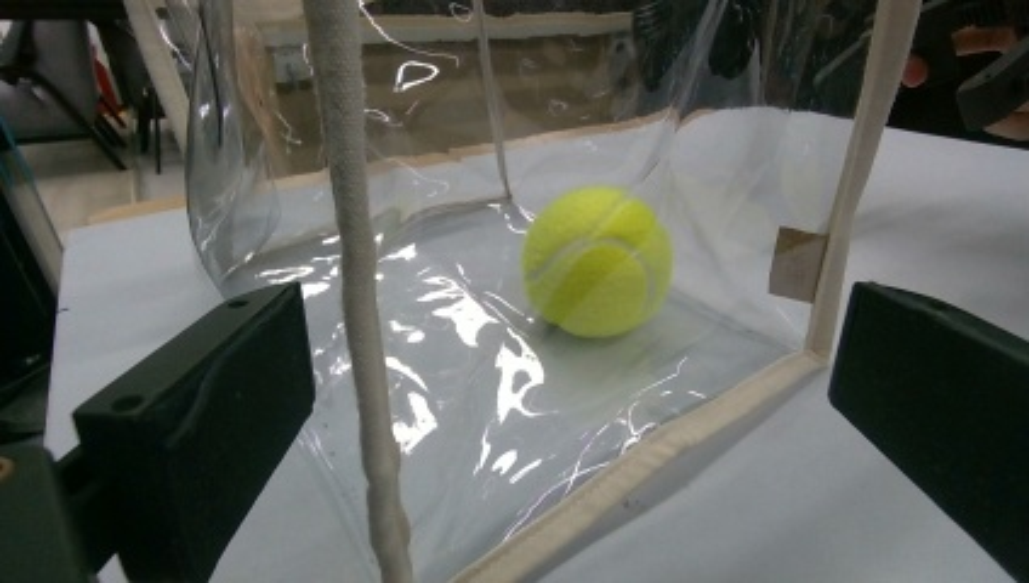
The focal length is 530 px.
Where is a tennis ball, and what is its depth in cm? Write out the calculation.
Location: (598, 246)
Opposite edges: (597, 188), (597, 336)
Apparent size = 336 − 188 = 148 px
Actual size ≈ 6.6 cm
Distance = focal length × actual size ÷ apparent size = 530 × 6.6 ÷ 148 = 23.6 cm
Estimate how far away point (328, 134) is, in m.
0.077
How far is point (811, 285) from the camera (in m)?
0.224
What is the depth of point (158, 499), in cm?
5.8
